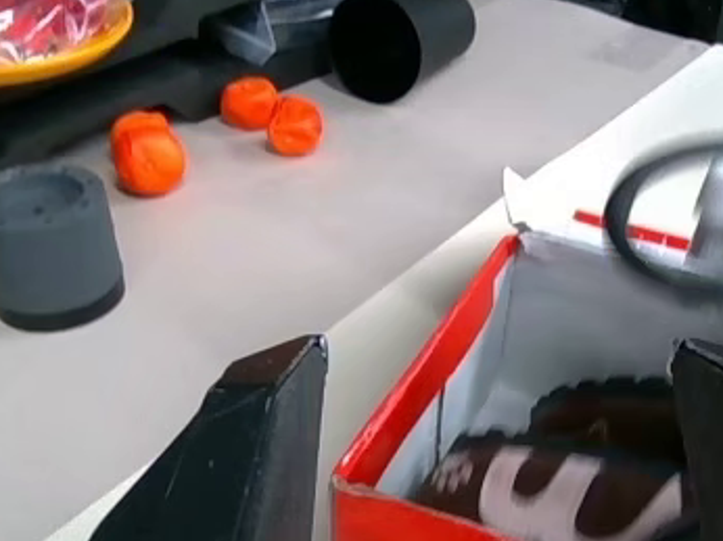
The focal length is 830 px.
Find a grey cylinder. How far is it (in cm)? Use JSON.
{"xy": [40, 220], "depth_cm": 35.3}
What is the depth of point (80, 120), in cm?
48.6
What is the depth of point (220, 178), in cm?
50.4
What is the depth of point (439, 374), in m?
0.28
